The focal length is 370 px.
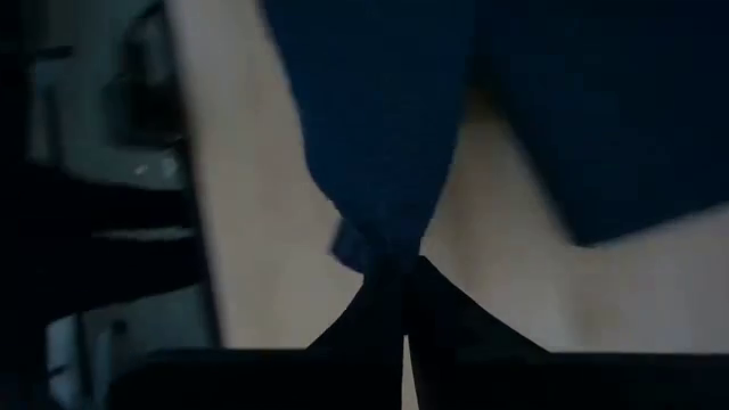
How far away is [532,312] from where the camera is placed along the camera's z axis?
0.653 ft

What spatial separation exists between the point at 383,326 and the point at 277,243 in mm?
214

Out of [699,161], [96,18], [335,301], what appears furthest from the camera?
[96,18]

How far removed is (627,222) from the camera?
7.03 inches

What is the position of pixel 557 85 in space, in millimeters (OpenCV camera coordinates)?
(98, -62, 189)

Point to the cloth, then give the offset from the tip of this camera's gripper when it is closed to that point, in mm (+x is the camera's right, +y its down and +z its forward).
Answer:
(382,232), offset (-5, -10, 13)

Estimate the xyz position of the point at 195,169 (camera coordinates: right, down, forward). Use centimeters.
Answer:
(-14.0, -3.1, 30.0)

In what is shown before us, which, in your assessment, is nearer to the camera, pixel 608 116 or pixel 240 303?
pixel 608 116

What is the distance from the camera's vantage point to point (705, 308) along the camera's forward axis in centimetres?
16.9

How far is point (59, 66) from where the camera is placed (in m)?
1.74

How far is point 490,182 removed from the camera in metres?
0.21

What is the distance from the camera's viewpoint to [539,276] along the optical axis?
0.20 meters

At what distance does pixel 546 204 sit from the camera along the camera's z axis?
0.20m

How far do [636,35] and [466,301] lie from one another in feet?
0.58

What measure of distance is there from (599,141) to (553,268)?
68 mm

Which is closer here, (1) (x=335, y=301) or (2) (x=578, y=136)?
(2) (x=578, y=136)

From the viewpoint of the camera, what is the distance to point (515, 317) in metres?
0.20

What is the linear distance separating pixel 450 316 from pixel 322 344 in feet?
0.08
